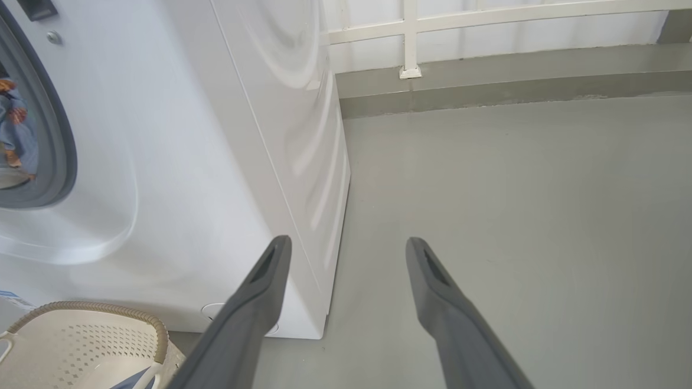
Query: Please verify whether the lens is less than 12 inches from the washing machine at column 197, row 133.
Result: Yes
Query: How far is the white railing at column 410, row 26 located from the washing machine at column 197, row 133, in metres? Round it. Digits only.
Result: 0.80
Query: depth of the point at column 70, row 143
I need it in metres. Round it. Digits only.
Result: 0.23
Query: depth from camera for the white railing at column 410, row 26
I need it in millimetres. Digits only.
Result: 810
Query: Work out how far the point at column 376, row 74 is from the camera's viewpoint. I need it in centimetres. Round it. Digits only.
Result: 95
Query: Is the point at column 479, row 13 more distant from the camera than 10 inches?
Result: Yes
